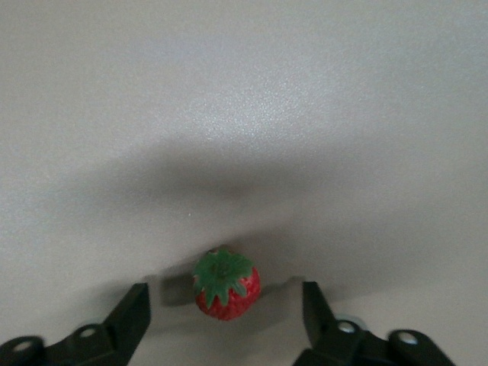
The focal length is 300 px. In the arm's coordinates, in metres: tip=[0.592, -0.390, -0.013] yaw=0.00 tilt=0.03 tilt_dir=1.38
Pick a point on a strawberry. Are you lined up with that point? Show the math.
Strawberry: pixel (226, 277)
Where the gripper would land: (226, 291)
Error right in the image ≈ 0.001 m
Error up in the image ≈ 0.018 m
Image right, in the arm's axes = (cos(yaw), sin(yaw)) = (cos(0.00), sin(0.00)) = (1.000, 0.000)
Image up, in the arm's axes = (-sin(yaw), cos(yaw)) = (0.000, 1.000)
Move = error right · image right + error up · image up = 0.001 · (1.000, 0.000) + 0.018 · (0.000, 1.000) = (0.001, 0.018) m
New position = tip + move = (0.592, -0.390) + (0.001, 0.018) = (0.593, -0.372) m
Distance to move = √(0.001² + 0.018²) = 0.018 m
Lined up (within 0.02 m)? 0.018 < 0.02, so yes
